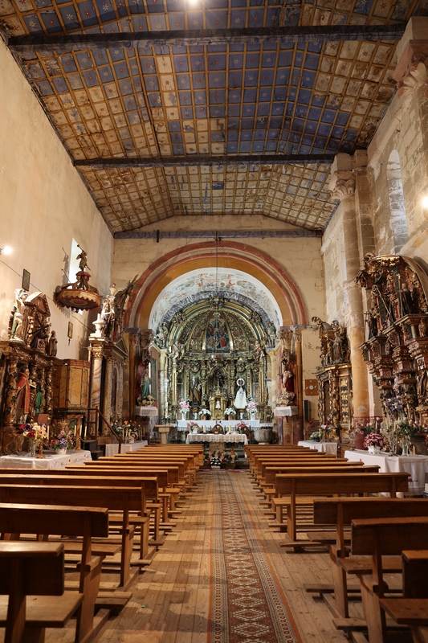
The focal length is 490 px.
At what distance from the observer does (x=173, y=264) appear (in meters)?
19.8

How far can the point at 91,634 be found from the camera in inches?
131

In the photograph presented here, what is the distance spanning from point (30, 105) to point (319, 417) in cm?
1269

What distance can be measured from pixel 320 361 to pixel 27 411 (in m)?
11.0

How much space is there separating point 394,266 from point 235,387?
17280mm

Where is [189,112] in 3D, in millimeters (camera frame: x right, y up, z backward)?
(-682, 5900, -13789)

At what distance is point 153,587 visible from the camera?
4520 millimetres

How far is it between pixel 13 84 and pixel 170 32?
3519mm

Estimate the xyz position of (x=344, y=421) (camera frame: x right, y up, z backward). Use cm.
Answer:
(388, -297, -1445)

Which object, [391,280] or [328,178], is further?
[328,178]

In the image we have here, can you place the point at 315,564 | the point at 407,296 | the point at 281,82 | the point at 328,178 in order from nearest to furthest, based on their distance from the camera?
the point at 315,564
the point at 407,296
the point at 281,82
the point at 328,178

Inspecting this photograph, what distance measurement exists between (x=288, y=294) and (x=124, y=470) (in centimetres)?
1381

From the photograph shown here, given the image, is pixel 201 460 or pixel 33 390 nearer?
pixel 33 390

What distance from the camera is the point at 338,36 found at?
9.88 meters

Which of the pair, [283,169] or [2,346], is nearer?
[2,346]

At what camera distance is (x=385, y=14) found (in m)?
10.0

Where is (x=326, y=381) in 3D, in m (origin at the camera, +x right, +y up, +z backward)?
(3.72, -1.98, -16.09)

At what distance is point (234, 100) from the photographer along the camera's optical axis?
43.9 feet

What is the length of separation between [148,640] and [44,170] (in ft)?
36.7

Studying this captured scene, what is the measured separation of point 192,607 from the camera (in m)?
4.00

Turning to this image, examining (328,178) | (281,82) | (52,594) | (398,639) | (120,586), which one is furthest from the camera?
(328,178)

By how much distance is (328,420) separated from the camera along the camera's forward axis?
14.8 meters

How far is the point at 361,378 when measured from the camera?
42.1 feet
